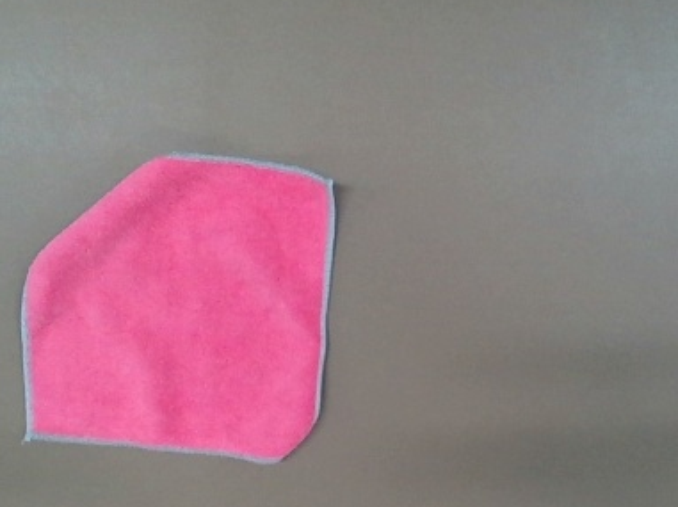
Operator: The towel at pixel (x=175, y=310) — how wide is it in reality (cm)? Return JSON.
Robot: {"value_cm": 23.8}
